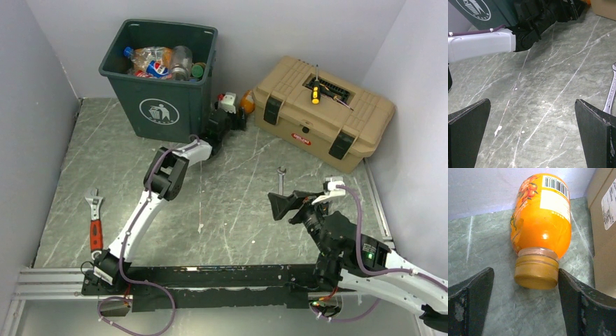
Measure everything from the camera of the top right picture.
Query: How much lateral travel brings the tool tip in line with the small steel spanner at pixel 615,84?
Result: About 18.3 cm to the right, I think.
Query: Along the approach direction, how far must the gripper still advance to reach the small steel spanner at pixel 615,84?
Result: About 14.3 cm.
